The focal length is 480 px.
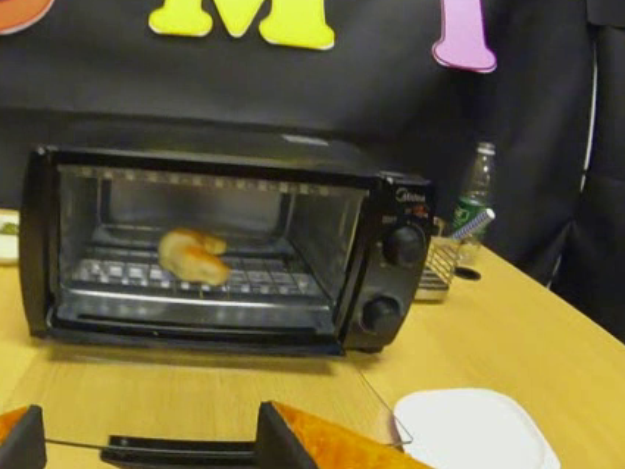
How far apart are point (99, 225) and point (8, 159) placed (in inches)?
13.68

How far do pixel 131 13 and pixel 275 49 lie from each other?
0.827 ft

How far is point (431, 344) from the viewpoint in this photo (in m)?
0.460

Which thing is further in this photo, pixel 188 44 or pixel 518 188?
pixel 518 188

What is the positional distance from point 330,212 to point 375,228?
0.074 meters

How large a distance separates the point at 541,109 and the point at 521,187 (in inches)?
7.56

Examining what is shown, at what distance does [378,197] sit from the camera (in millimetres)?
356

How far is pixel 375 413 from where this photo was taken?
344 mm

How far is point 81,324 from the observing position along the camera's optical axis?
33.8 cm

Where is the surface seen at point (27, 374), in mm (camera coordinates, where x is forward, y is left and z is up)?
(293, 207, -126)

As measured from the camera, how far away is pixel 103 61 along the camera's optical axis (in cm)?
66.0

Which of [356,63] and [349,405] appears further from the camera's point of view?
[356,63]

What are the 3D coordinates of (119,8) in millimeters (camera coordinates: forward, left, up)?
(641, 290, 427)

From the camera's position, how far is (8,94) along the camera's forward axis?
62.3cm

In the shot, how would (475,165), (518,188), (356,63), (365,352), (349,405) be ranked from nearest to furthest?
(349,405)
(365,352)
(475,165)
(356,63)
(518,188)

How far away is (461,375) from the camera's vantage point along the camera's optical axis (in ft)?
1.356

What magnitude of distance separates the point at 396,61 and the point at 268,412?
2.651ft

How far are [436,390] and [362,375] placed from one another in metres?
0.067

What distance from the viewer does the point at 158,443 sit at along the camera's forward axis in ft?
0.761

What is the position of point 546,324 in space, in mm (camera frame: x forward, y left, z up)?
(541, -309, -127)

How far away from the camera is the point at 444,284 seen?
1.809 feet

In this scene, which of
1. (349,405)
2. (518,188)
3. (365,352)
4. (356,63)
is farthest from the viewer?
(518,188)

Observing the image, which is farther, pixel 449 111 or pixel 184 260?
pixel 449 111
